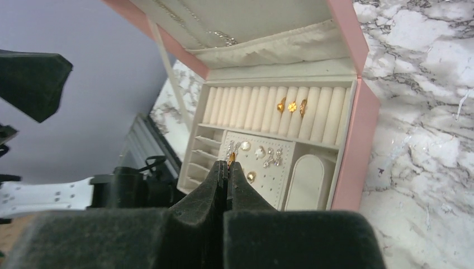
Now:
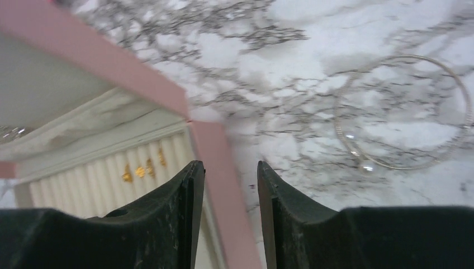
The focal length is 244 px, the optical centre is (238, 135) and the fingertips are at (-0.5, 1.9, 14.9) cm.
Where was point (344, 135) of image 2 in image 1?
out of view
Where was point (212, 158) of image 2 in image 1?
[359, 123]
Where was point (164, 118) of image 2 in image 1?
[338, 68]
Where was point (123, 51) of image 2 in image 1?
out of view
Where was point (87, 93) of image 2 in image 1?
[295, 22]
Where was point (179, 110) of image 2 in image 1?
[358, 65]
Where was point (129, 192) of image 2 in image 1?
[276, 119]
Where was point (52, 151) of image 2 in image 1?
[237, 68]
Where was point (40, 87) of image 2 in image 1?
[272, 6]
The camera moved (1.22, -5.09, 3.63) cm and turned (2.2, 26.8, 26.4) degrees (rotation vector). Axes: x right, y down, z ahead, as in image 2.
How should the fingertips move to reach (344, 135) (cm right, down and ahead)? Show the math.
Match in image 1: out of view, so can't triangulate
Depth ≈ 24.3 cm
Right of the camera ≈ 10.7 cm
Down from the camera ≈ -0.1 cm
From the fingertips = (right, down, depth) - fingertips = (10.7, -0.1, 24.3) - (-0.5, 1.9, 14.9) = (11.2, -2.0, 9.4) cm
Between the fingers? no
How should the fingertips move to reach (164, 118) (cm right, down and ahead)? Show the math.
Match in image 1: (338, 68)
Lens distortion: small
Corrected for the turn = (338, 68) rotated by (-2.2, -26.8, -26.4) degrees = (187, 71)
Parallax in y = 71 - 118 = -47 px
Pixels from centre = 71 - 135 = -64 px
Depth = (focal length · move down - pixels from centre · move ahead) / parallax = (244 · (-5.09) - (-64) · 3.63) / (-47) = (-1241.96 - (-232.32)) / (-47) = -1009.64 / (-47) = 21.5 cm
Right of the camera = (x - centre x) · depth / focal length = (164 - 238) · 21.5 / 244 = -6.5 cm
Down from the camera = (y - centre y) · depth / focal length = (118 - 135) · 21.5 / 244 = -1.5 cm
From the fingertips = (right, down, depth) - fingertips = (-6.5, -1.5, 21.5) - (-0.5, 1.9, 14.9) = (-6.0, -3.4, 6.6) cm
Between the fingers? no
